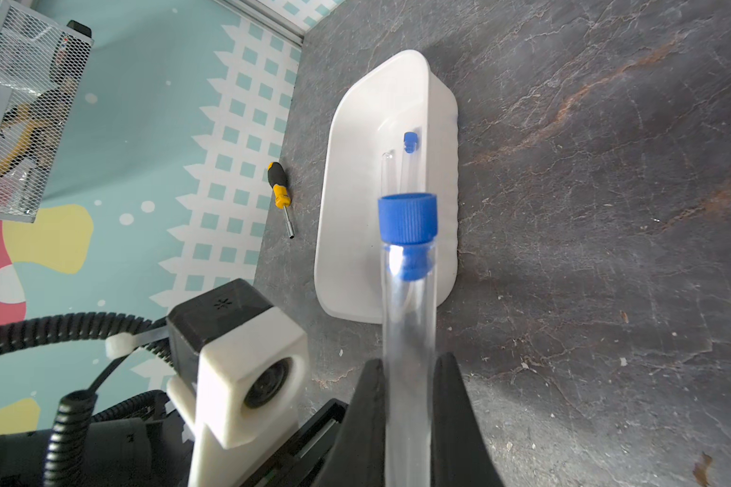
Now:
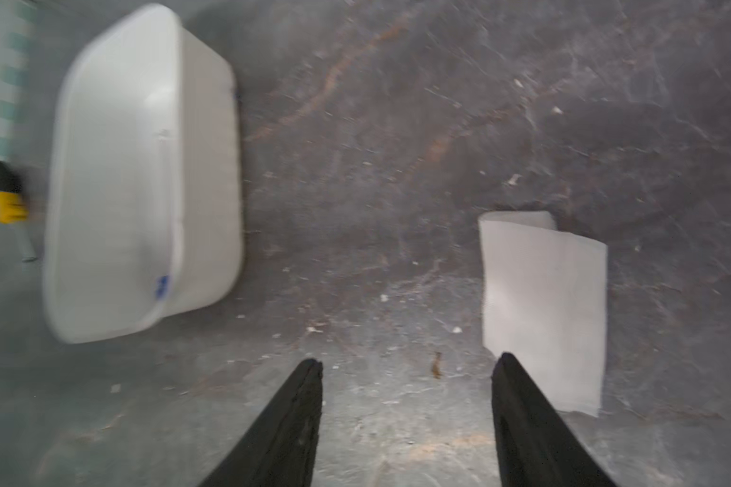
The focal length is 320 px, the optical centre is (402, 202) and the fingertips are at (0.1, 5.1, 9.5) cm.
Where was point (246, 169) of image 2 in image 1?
[463, 193]
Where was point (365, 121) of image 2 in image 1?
[608, 158]
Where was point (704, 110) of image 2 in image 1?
out of view
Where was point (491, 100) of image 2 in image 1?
out of view
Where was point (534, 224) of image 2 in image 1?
out of view
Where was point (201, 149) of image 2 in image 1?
[436, 176]
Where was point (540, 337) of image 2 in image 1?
out of view
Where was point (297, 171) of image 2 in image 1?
[518, 202]
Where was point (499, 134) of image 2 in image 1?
out of view
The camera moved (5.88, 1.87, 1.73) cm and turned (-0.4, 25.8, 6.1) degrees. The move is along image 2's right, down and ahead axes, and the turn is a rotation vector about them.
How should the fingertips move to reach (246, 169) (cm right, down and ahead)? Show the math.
In image 1: (463, 193)
Lens distortion: small
Without the rotation = (463, 193) rotated by (0.4, -25.8, -6.1) degrees = (315, 192)
Parallax in x = 315 - 246 = 69 px
Pixels from centre = 315 - 402 = -87 px
Depth = (focal length · move right - pixels from centre · move ahead) / parallax = (320 · 5.88 - (-87) · 1.73) / 69 = (1881.6 - (-150.51)) / 69 = 2032.11 / 69 = 29.5 cm
Right of the camera ≈ -14.3 cm
Down from the camera ≈ -2.8 cm
Offset = (right, down, depth) - fingertips = (-14.3, -2.8, 29.5) - (0.1, 5.1, 9.5) = (-14.4, -7.9, 20.0) cm
Would closing now pinch that exact spot? no
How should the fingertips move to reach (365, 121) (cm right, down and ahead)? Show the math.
In image 1: (608, 158)
Lens distortion: small
Without the rotation = (608, 158) rotated by (0.4, -25.8, -6.1) degrees = (437, 151)
Parallax in x = 437 - 365 = 72 px
Pixels from centre = 437 - 402 = 35 px
Depth = (focal length · move right - pixels from centre · move ahead) / parallax = (320 · 5.88 - 35 · 1.73) / 72 = (1881.6 - 60.55) / 72 = 1821.05 / 72 = 25.3 cm
Right of the camera ≈ -2.9 cm
Down from the camera ≈ -5.9 cm
Offset = (right, down, depth) - fingertips = (-2.9, -5.9, 25.3) - (0.1, 5.1, 9.5) = (-3.0, -11.0, 15.8) cm
Would closing now pinch that exact spot? no
